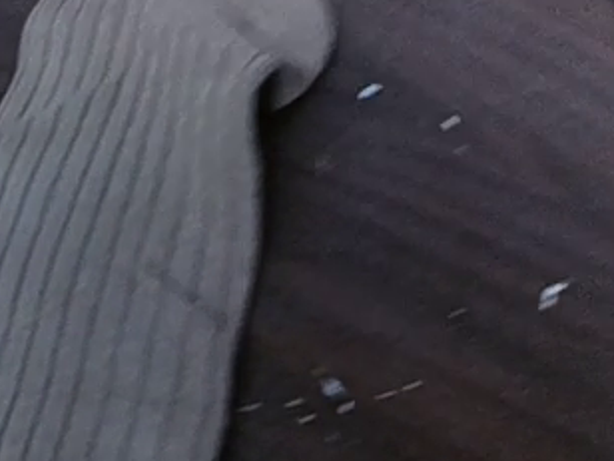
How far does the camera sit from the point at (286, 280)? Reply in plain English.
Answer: It's 14.9 cm away.
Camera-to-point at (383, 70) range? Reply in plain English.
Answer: Looks like 17.3 cm.
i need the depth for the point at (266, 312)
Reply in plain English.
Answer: Depth: 14.6 cm.
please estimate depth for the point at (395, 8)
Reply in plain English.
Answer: That's 18.2 cm.
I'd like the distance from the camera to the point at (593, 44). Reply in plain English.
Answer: It's roughly 18.1 cm from the lens.
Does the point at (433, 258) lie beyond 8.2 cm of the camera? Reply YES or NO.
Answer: YES
